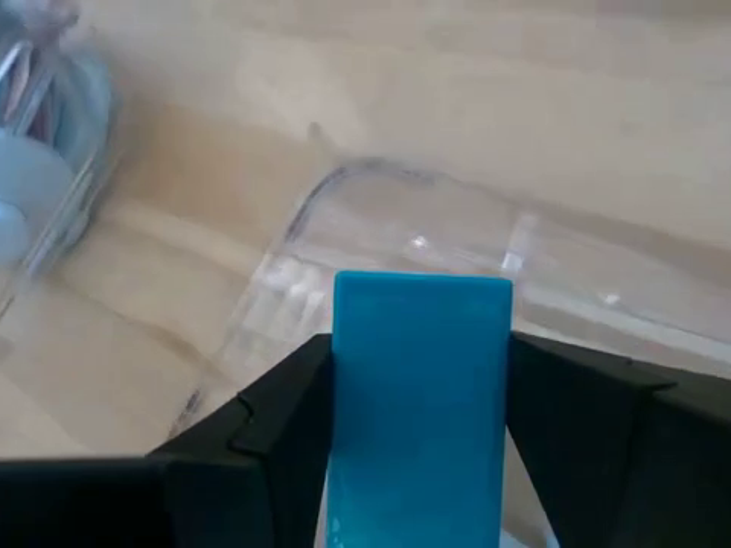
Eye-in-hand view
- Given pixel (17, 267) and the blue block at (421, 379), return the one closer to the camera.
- The blue block at (421, 379).
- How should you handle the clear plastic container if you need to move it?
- Grip it gently by a side wall and keep it level so that the plastic doesn't crack or tip.
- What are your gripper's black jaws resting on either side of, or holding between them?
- A flat blue rectangular object is between the two black jaws.
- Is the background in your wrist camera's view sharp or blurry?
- The background looks soft and somewhat blurry.
